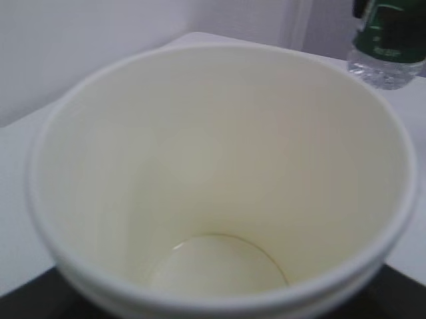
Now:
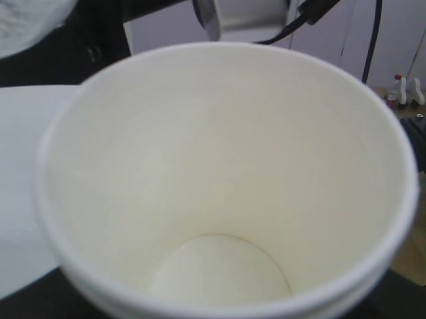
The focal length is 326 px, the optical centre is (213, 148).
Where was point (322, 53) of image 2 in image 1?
out of view
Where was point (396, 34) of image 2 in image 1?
out of view
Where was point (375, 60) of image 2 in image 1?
out of view
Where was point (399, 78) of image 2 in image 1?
out of view
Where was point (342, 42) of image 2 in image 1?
out of view
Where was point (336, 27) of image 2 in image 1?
out of view
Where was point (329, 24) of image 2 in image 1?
out of view
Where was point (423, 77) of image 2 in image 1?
out of view
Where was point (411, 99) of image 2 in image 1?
out of view
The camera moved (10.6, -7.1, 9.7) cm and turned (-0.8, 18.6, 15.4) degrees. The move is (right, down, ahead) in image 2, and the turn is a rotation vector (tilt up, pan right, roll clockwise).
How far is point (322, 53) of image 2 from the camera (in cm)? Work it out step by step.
Match in image 1: out of view, so can't triangulate
Depth: about 139.1 cm
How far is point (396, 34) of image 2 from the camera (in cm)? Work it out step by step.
Match in image 1: out of view, so can't triangulate
Depth: about 138.7 cm
